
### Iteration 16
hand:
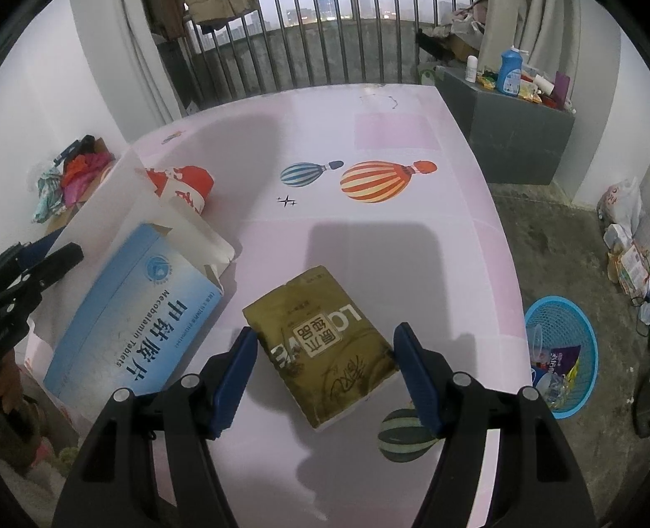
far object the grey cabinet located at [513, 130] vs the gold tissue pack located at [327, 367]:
the grey cabinet
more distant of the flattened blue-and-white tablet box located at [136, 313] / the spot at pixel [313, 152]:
the spot at pixel [313, 152]

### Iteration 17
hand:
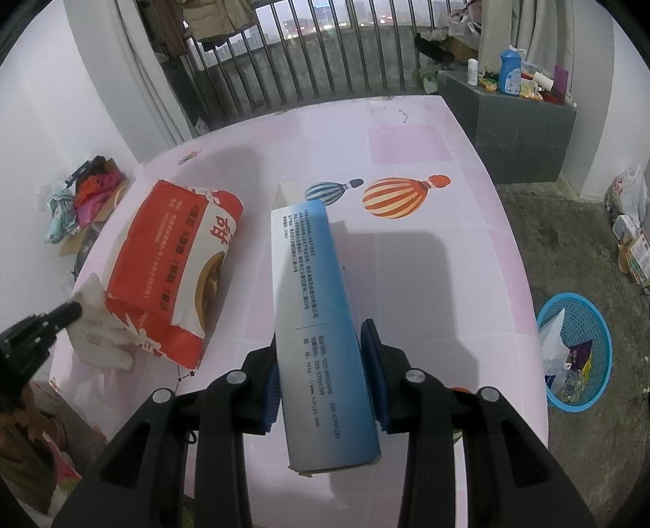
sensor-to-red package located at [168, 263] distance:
0.174 m
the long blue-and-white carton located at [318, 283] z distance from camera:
0.113 m
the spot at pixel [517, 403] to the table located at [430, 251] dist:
0.138 m
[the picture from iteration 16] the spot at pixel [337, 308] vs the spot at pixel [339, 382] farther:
the spot at pixel [337, 308]
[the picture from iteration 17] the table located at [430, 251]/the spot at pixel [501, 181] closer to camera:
the table located at [430, 251]
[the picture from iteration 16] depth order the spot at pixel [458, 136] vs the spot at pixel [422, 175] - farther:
the spot at pixel [458, 136]
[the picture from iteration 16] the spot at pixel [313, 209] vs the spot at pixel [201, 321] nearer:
the spot at pixel [201, 321]
